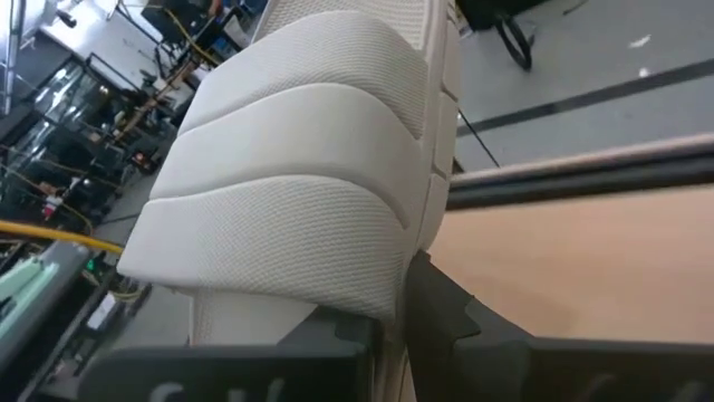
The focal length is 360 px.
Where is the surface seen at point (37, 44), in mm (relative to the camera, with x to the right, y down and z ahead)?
(-3428, -1716, 3861)

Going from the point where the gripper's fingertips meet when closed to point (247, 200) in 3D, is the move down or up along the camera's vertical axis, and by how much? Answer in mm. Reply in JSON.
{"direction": "up", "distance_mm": 19}

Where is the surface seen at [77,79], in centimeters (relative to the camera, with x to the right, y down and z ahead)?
(-312.4, -138.8, 402.1)

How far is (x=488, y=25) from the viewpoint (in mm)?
1834

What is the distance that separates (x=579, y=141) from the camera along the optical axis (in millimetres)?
1183

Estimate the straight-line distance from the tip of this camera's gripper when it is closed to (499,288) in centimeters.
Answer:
9.7

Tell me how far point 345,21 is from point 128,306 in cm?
383.7

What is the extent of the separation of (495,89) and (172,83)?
3424 millimetres

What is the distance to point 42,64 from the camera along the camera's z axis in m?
3.92

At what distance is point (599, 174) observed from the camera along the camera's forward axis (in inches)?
7.84

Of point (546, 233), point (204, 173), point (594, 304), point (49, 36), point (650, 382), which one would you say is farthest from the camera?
point (49, 36)

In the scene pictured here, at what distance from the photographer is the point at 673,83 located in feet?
3.54

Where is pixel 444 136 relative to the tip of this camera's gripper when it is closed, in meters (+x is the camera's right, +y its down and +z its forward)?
(0.018, -0.040, 0.007)

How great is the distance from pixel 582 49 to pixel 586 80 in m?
0.18

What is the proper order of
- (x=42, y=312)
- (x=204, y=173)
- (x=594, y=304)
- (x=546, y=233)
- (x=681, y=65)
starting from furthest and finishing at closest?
(x=681, y=65) → (x=42, y=312) → (x=546, y=233) → (x=594, y=304) → (x=204, y=173)

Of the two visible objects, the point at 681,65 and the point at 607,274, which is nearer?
the point at 607,274

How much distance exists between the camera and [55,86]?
3987mm

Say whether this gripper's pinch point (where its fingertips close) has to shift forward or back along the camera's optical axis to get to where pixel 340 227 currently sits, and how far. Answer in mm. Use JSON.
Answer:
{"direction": "back", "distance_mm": 27}

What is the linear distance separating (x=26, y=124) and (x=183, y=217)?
5354mm

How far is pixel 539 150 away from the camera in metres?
1.27

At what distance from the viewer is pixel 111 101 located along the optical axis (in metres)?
4.17

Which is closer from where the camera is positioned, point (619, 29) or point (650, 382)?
point (650, 382)

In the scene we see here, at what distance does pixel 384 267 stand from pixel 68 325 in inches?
22.35

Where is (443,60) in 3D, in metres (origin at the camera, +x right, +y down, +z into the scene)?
(0.029, -0.047, 0.118)

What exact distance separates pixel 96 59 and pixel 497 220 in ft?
16.76

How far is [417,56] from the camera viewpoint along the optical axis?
4.27 inches

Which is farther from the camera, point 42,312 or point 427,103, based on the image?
point 42,312
